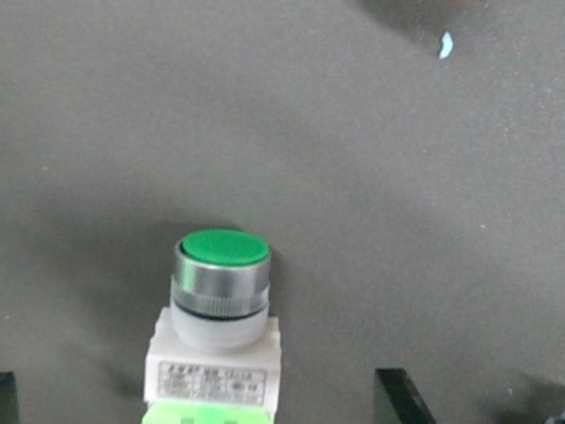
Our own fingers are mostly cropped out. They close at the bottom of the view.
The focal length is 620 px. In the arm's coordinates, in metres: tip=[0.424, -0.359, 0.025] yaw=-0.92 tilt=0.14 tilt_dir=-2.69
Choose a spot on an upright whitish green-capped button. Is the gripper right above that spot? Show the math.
Upright whitish green-capped button: pixel (216, 340)
Going straight down, the gripper lands at: (199, 403)
Error right in the picture ≈ 0.006 m
Error up in the picture ≈ 0.017 m
Picture right, in the arm's axes = (cos(yaw), sin(yaw)) = (cos(-0.92), sin(-0.92)) = (0.606, -0.796)
Picture up, in the arm's axes = (-sin(yaw), cos(yaw)) = (0.796, 0.606)
Move = error right * picture right + error up * picture up = 0.006 * (0.606, -0.796) + 0.017 * (0.796, 0.606) = (0.017, 0.006) m
New position = tip + move = (0.424, -0.359) + (0.017, 0.006) = (0.441, -0.353) m
Length of the move = sqrt(0.017^2 + 0.006^2) = 0.018 m
Lined up (within 0.02 m)? 0.018 < 0.02, so yes
